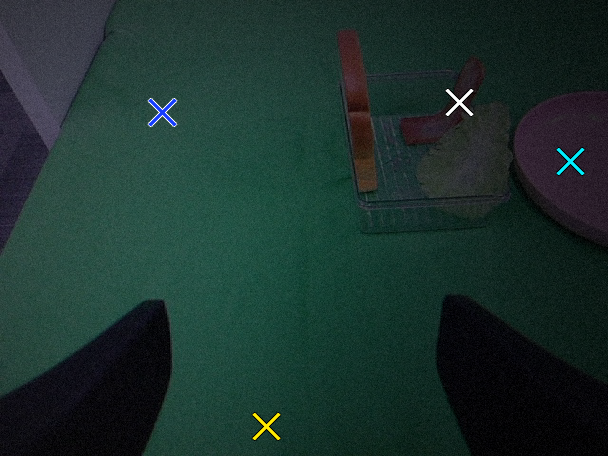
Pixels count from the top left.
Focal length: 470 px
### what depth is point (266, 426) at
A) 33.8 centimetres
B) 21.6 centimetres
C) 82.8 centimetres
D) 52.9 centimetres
A

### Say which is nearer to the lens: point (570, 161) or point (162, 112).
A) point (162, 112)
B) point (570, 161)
B

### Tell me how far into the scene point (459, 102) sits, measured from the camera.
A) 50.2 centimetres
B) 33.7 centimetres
A

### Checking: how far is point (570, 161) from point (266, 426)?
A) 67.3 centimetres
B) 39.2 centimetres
B

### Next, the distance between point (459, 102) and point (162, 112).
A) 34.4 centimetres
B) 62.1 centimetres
A

